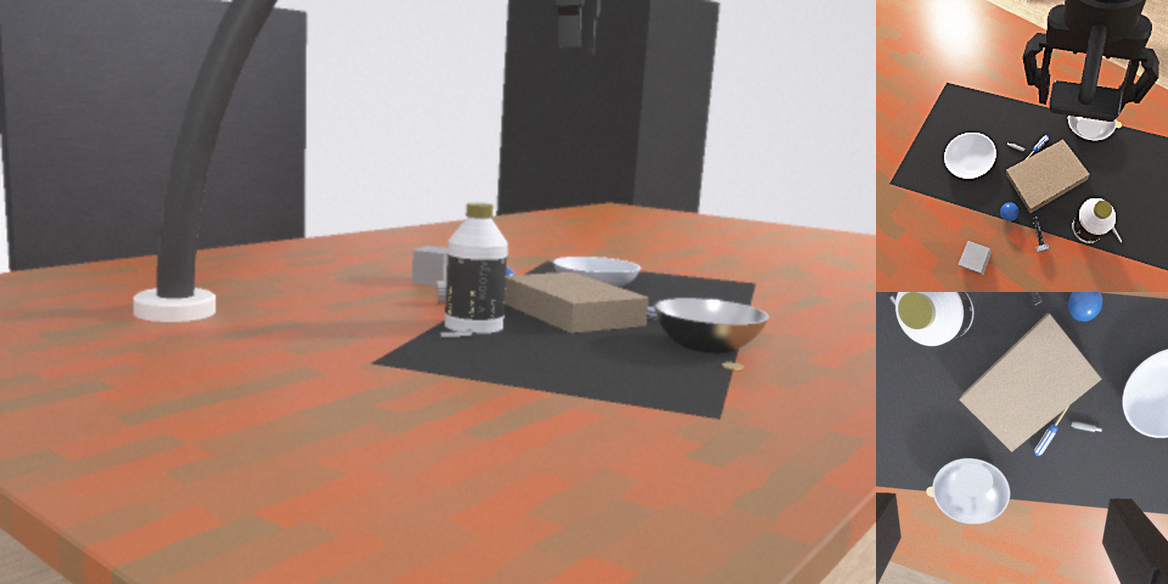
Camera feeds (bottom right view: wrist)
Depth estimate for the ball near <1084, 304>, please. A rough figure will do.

34 cm

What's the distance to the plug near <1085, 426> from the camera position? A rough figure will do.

43 cm

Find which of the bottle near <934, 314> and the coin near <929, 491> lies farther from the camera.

the coin

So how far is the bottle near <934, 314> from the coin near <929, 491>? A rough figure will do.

31 cm

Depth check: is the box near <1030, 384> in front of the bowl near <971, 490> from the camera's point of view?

yep

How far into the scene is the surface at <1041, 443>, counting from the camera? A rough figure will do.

44 cm

